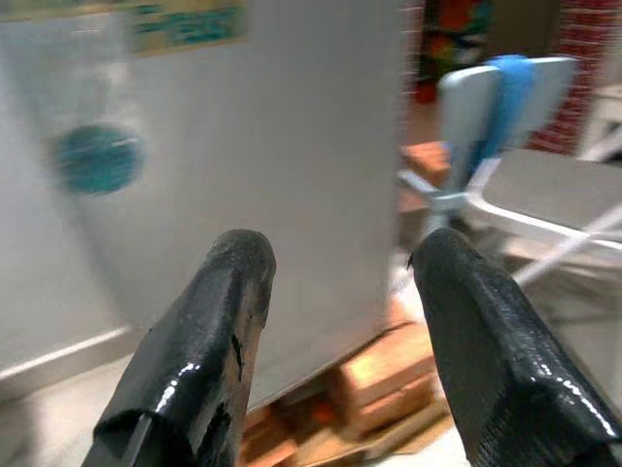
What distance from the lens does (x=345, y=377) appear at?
2.661 ft

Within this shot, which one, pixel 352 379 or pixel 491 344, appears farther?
pixel 352 379

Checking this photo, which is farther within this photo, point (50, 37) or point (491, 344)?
point (50, 37)

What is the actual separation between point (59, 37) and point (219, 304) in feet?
1.10

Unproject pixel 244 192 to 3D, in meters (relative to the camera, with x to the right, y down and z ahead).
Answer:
(-0.075, -0.042, 0.450)

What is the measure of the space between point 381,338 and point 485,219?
1.144 ft

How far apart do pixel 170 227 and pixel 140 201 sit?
4.4cm

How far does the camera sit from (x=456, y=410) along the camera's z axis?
0.255 ft

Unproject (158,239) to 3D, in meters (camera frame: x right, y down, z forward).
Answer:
(-0.164, 0.012, 0.422)

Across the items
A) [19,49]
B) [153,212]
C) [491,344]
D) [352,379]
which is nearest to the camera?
[491,344]

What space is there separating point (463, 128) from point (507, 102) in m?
0.11

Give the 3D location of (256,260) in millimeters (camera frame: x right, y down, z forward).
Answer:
(-11, 7, 83)

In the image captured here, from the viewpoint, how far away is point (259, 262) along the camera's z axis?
0.276 ft

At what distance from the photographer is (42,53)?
30.0cm

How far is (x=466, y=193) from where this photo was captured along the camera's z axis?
1.07m

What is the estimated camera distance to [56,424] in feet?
3.07

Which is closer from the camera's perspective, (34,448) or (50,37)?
(50,37)

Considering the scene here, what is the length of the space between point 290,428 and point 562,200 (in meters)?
0.81

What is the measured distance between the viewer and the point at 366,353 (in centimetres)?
82.5

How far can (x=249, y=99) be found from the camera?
0.40m

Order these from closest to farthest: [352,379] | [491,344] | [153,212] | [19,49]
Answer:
1. [491,344]
2. [19,49]
3. [153,212]
4. [352,379]

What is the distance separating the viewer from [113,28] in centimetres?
31.2

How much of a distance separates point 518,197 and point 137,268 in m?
0.82
